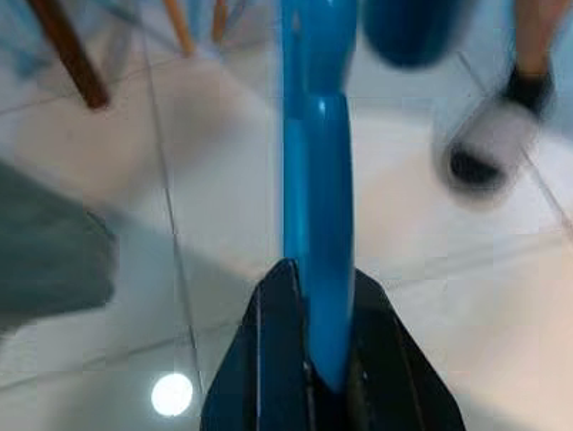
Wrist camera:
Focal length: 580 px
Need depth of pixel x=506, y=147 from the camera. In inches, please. Around 33.5 in.
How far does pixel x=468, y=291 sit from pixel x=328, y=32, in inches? Just about 32.0 in.
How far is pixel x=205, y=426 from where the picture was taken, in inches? Roughly 2.8 in from the viewpoint.
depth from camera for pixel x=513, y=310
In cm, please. Pixel x=513, y=310 sits about 81.3 cm away.
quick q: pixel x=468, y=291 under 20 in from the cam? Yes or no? No
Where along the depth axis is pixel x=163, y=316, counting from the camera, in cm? Roughly 87.4 cm.
